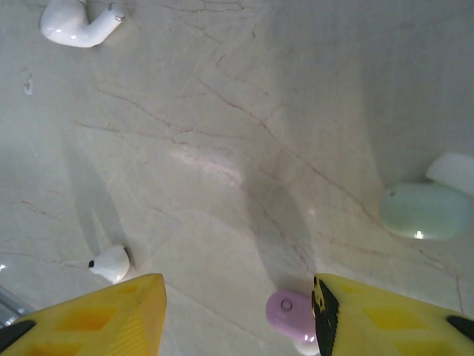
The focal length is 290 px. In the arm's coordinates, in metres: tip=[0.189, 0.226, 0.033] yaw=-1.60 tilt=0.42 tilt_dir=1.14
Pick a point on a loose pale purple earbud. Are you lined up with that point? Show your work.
Loose pale purple earbud: at (290, 311)
Going straight down, the gripper lands at: (262, 250)
Error right in the image ~ 0.014 m
Error up in the image ~ -0.021 m
Image right, in the arm's axes = (cos(yaw), sin(yaw)) = (cos(-1.60), sin(-1.60)) = (-0.029, -1.000)
Image up, in the arm's axes = (-sin(yaw), cos(yaw)) = (1.000, -0.029)
Move = error right * image right + error up * image up = 0.014 * (-0.029, -1.000) + (-0.021) * (1.000, -0.029) = (-0.021, -0.013) m
New position = tip + move = (0.189, 0.226) + (-0.021, -0.013) = (0.168, 0.213) m
Length of the move = sqrt((-0.021)**2 + (-0.013)**2) = 0.025 m
Lined up (within 0.02 m)? 0.025 >= 0.02, so no
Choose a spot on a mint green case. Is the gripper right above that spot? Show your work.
Mint green case: at (428, 210)
Going straight down, the gripper lands at: (262, 250)
Error right in the image ~ 0.049 m
Error up in the image ~ 0.030 m
Image right, in the arm's axes = (cos(yaw), sin(yaw)) = (cos(-1.60), sin(-1.60)) = (-0.029, -1.000)
Image up, in the arm's axes = (-sin(yaw), cos(yaw)) = (1.000, -0.029)
Move = error right * image right + error up * image up = 0.049 * (-0.029, -1.000) + 0.030 * (1.000, -0.029) = (0.029, -0.050) m
New position = tip + move = (0.189, 0.226) + (0.029, -0.050) = (0.218, 0.176) m
Length of the move = sqrt(0.029**2 + (-0.050)**2) = 0.058 m
Lined up (within 0.02 m)? 0.058 >= 0.02, so no
